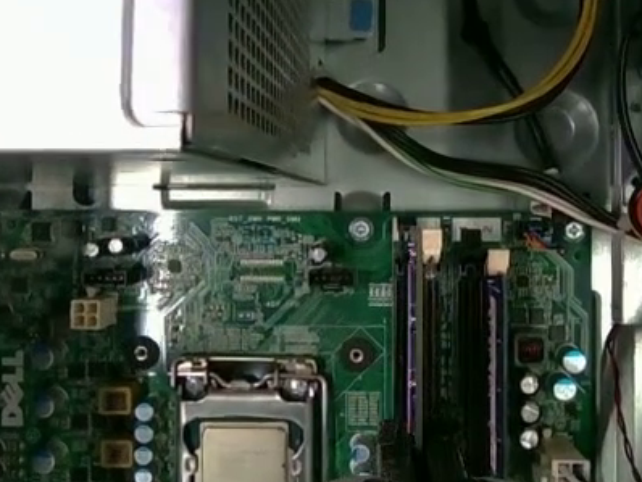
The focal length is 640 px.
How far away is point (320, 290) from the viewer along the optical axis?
222mm

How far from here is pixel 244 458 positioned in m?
0.222

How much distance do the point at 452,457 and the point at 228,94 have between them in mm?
78

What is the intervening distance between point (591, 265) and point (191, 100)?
6.74 inches

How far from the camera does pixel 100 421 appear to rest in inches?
9.15

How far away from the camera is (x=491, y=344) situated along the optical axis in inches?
8.10

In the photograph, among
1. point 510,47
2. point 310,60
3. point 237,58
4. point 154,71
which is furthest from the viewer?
point 510,47

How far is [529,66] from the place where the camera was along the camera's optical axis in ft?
0.717

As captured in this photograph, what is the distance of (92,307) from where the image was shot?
222 millimetres

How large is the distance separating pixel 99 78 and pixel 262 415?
0.160 m

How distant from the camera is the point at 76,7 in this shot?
0.266 feet

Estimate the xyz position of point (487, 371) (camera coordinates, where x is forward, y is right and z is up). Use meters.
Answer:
(0.206, 0.054, -0.042)

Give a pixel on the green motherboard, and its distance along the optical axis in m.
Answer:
(7, 387), 0.237 m

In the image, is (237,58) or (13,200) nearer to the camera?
(237,58)

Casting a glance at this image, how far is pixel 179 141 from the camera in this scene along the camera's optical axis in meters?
0.081

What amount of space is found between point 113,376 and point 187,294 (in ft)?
0.127

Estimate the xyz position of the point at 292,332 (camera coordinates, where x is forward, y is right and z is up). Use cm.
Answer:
(22.4, -0.9, -3.1)

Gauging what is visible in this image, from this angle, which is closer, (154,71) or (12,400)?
(154,71)
